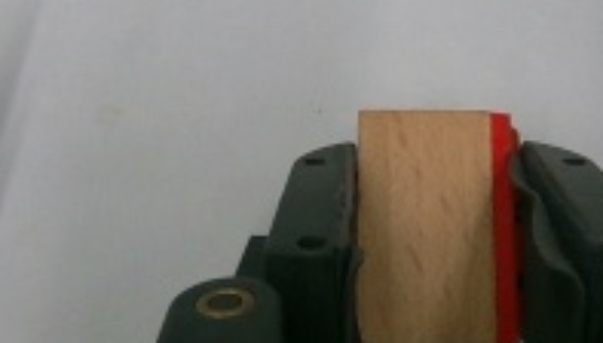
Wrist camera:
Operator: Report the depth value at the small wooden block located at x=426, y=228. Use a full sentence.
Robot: From the viewpoint of this photo, the small wooden block located at x=426, y=228 is 8.8 centimetres away.
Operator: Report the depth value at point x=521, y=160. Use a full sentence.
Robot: From the viewpoint of this photo, point x=521, y=160 is 9.5 centimetres away.
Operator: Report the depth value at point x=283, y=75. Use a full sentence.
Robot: From the viewpoint of this photo, point x=283, y=75 is 12.9 centimetres away.
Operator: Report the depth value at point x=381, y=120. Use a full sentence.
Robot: From the viewpoint of this photo, point x=381, y=120 is 9.5 centimetres away.
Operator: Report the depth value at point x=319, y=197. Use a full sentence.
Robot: From the viewpoint of this photo, point x=319, y=197 is 8.5 centimetres away.
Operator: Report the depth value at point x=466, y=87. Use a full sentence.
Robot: From the viewpoint of this photo, point x=466, y=87 is 12.5 centimetres away.
